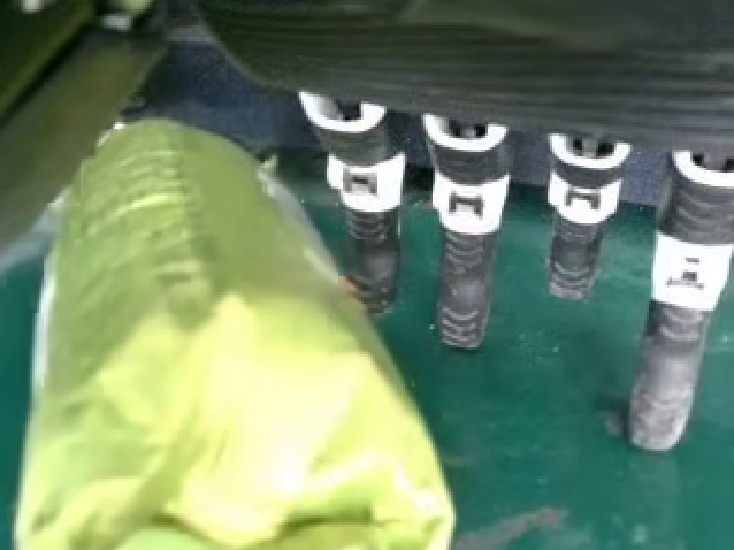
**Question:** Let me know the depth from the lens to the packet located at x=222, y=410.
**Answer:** 106 mm.

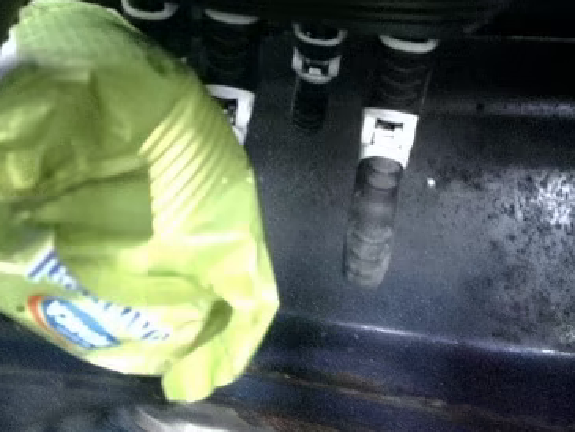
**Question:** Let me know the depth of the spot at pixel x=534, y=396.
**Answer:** 243 mm.

